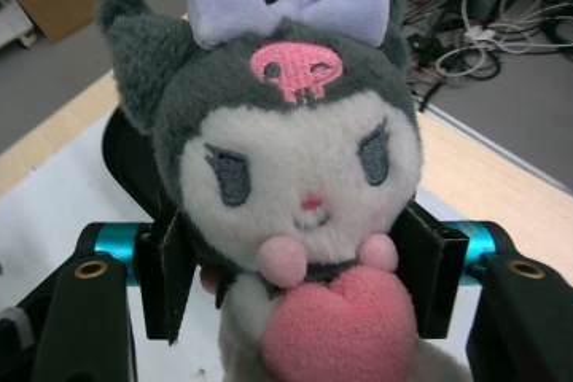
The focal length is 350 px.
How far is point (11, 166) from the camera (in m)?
0.440
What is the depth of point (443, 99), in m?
1.069
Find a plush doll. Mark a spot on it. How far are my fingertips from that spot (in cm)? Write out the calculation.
Where the fingertips would meet: pixel (273, 210), depth ≈ 11.2 cm
Plush doll: pixel (265, 91), depth ≈ 6.6 cm
Ahead = object depth - fingertip depth = 6.6 - 11.2 = -4.6 cm
Right of the fingertips ≈ -0.5 cm
Down from the fingertips ≈ -2.5 cm
Total distance = √(ahead² + right² + down²) = √((-4.6)² + (-0.5)² + (-2.5)²) = 5.3 cm
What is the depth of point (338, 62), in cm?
6.8
